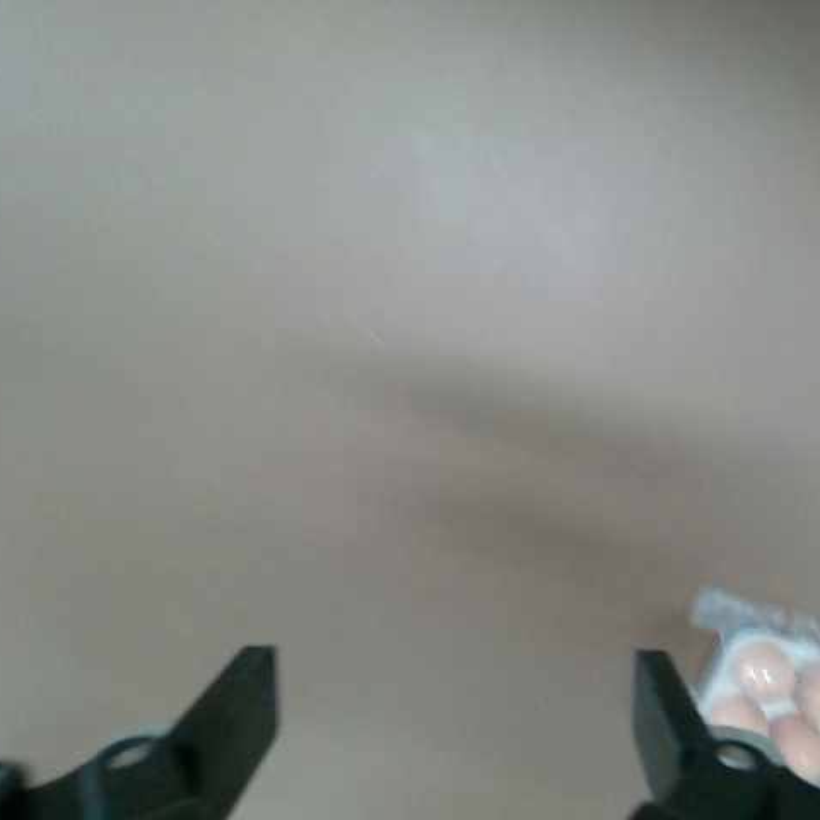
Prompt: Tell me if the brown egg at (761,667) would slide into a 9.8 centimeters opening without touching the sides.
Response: Yes.

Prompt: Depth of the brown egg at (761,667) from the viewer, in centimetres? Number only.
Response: 48.3

